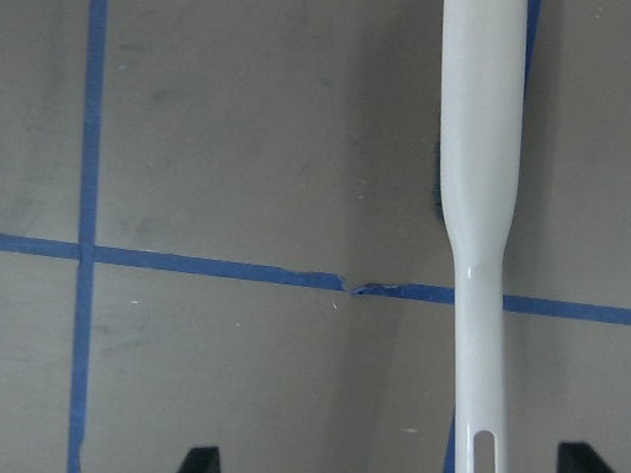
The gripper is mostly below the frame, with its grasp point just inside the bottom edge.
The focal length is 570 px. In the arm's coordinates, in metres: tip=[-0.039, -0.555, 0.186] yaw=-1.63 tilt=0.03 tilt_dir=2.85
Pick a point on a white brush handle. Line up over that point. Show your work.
White brush handle: pixel (484, 15)
Spot straight below the gripper: (367, 312)
Error right in the image: about 0.054 m
Error up in the image: about 0.154 m
Image right, in the arm's axes = (cos(yaw), sin(yaw)) = (cos(-1.63), sin(-1.63)) = (-0.059, -0.998)
Image up, in the arm's axes = (-sin(yaw), cos(yaw)) = (0.998, -0.059)
Move = error right * image right + error up * image up = 0.054 * (-0.059, -0.998) + 0.154 * (0.998, -0.059) = (0.151, -0.063) m
New position = tip + move = (-0.039, -0.555) + (0.151, -0.063) = (0.112, -0.618) m
Distance to move = sqrt(0.151^2 + (-0.063)^2) = 0.164 m
Lined up to begin with (within 0.02 m)? 0.164 >= 0.02, so no
